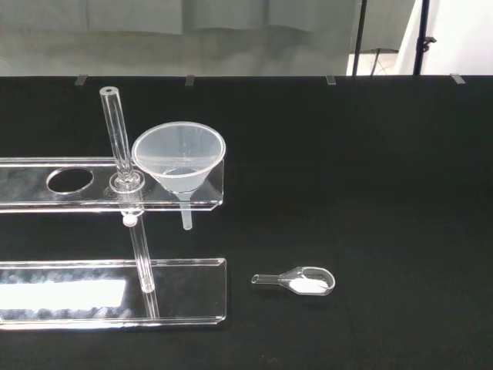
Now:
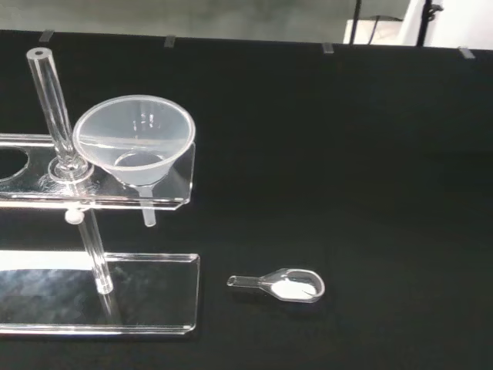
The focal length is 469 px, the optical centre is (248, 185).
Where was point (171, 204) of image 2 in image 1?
[207, 206]
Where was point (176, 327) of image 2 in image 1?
[209, 318]
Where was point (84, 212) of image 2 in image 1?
[137, 217]
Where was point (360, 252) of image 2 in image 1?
[366, 253]
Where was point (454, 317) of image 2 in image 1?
[450, 305]
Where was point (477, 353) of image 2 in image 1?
[471, 334]
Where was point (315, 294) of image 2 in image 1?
[327, 287]
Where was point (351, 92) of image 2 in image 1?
[353, 118]
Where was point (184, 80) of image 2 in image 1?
[204, 113]
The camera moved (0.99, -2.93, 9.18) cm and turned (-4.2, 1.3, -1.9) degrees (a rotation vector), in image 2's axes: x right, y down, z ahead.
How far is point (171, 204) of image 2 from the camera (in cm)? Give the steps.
Match in image 1: (207, 206)
Lens distortion: small
Corrected for the turn = (207, 206) rotated by (4.2, -1.3, 1.9) degrees = (196, 170)
Parallax in y = 170 − 204 = -34 px
Pixels from centre = 170 − 185 = -15 px
Depth = (focal length × move down − pixels from centre × move ahead) ÷ parallax = (469 × (-2.93) − (-15) × 9.18) ÷ (-34) = (-1374.17 − (-137.7)) ÷ (-34) = -1236.47 ÷ (-34) = 36.4 cm
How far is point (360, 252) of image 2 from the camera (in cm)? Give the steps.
Match in image 1: (366, 253)
Lens distortion: small
Corrected for the turn = (366, 253) rotated by (4.2, -1.3, 1.9) degrees = (352, 222)
Parallax in y = 222 − 252 = -30 px
Pixels from centre = 222 − 185 = 37 px
Depth = (focal length × move down − pixels from centre × move ahead) ÷ parallax = (469 × (-2.93) − 37 × 9.18) ÷ (-30) = (-1374.17 − 339.66) ÷ (-30) = -1713.83 ÷ (-30) = 57.1 cm
